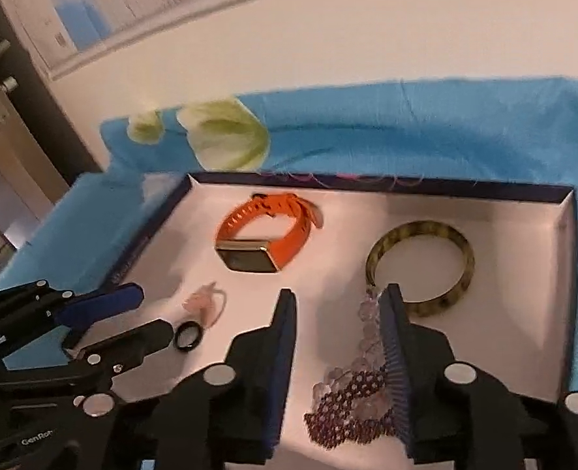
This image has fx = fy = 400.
closer to camera (point <6, 80> vs point <147, 321>) ... point <147, 321>
closer to camera (point <501, 71> vs point <121, 60>) ... point <501, 71>
closer to camera (point <317, 308> vs point <126, 61>) ... point <317, 308>
measured depth of point <153, 390> ... 23.5cm
